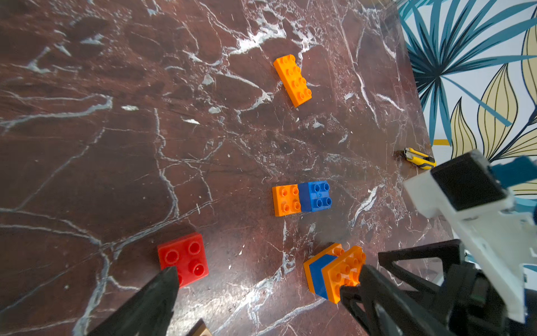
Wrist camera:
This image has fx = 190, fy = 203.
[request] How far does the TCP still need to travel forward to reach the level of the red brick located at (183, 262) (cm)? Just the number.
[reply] 3.6
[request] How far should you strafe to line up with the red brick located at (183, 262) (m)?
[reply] left by 0.065
